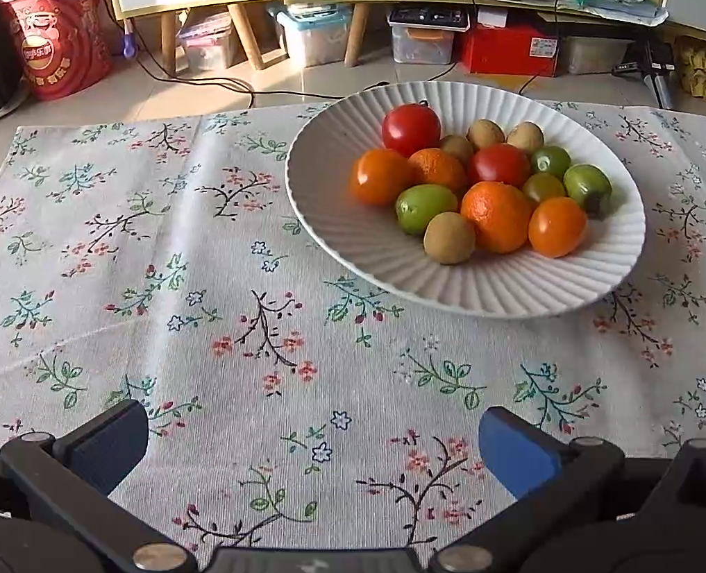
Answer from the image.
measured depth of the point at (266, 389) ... 24cm.
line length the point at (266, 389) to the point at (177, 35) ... 112cm.
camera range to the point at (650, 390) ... 23cm.
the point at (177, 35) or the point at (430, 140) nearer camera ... The point at (430, 140).
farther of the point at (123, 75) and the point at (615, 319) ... The point at (123, 75).
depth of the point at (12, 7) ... 91cm.
